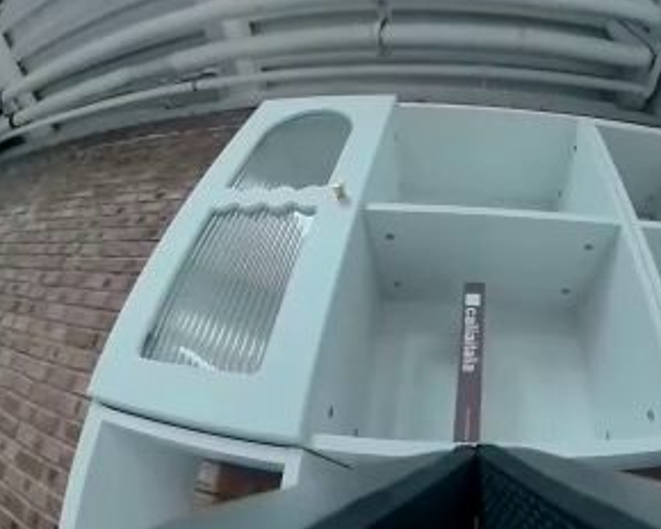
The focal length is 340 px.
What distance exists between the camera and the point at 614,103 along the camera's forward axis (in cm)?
104.4

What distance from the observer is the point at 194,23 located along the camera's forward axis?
1263 mm

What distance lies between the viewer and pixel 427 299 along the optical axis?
63.7 cm

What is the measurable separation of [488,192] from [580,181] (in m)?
0.234

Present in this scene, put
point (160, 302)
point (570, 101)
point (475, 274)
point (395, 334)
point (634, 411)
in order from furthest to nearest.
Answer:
point (570, 101), point (395, 334), point (475, 274), point (160, 302), point (634, 411)

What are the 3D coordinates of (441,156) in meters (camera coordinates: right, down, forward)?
(0.231, -0.243, 0.716)

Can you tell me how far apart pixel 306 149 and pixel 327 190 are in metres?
0.143

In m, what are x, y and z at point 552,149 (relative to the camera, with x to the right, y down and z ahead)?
(0.453, -0.258, 0.605)

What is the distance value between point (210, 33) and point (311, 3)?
0.538 m

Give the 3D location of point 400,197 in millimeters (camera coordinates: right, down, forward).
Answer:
(160, -163, 814)

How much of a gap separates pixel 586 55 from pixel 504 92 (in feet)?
1.166

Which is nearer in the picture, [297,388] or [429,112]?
[297,388]

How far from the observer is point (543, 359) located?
20.03 inches

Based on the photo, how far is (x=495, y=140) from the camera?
2.105 feet

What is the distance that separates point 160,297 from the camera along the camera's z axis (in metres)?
0.477

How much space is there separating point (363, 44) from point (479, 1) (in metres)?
0.427

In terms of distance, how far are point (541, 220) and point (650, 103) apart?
137.8 centimetres

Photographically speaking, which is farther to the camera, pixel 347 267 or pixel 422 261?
pixel 422 261

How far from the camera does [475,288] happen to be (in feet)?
1.516

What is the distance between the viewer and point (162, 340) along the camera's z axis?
43.9 cm

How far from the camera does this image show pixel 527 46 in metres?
0.917

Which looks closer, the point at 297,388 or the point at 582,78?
the point at 297,388

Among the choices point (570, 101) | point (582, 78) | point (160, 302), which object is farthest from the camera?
point (570, 101)
